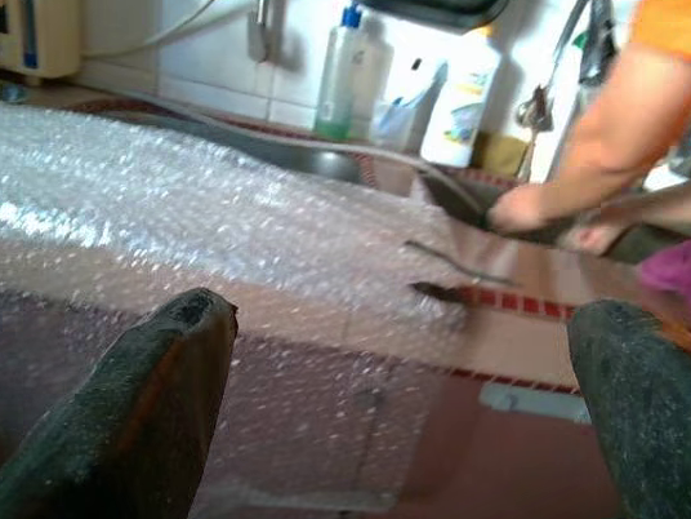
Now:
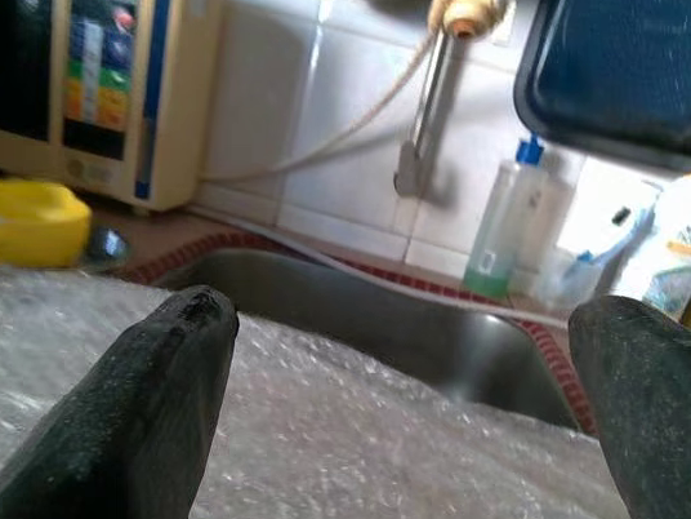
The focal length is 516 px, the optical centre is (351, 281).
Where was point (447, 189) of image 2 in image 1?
[295, 54]
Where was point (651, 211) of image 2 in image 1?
[446, 62]
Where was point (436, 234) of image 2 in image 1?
[291, 94]
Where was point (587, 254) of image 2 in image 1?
[400, 99]
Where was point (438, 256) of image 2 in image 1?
[295, 113]
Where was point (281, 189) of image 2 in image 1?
[156, 62]
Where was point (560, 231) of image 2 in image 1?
[385, 86]
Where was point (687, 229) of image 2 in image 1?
[470, 74]
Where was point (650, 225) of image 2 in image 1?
[446, 74]
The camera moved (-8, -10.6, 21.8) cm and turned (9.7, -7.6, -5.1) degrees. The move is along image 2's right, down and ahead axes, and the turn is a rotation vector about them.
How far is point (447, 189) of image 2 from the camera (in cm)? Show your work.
In image 1: (295, 54)
Lens distortion: small
With the camera's turn undone = (295, 54) rotated by (-9.7, 7.6, 5.1) degrees = (380, 152)
Shift in x = 380 − 447 = -67 px
Pixels from centre = 380 − 351 = 29 px
Depth = (focal length × move right − pixels from centre × move ahead) / shift = (516 × (-8) − 29 × 21.8) / (-67) = (-4128 − 632.2) / (-67) = -4760.2 / (-67) = 71.0 cm
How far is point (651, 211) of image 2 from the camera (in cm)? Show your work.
In image 1: (446, 62)
Lens distortion: small
With the camera's turn undone = (446, 62) rotated by (-9.7, 7.6, 5.1) degrees = (527, 165)
Shift in x = 527 − 651 = -124 px
Pixels from centre = 527 − 351 = 176 px
Depth = (focal length × move right − pixels from centre × move ahead) / shift = (516 × (-8) − 176 × 21.8) / (-124) = (-4128 − 3836.8) / (-124) = -7964.8 / (-124) = 64.2 cm
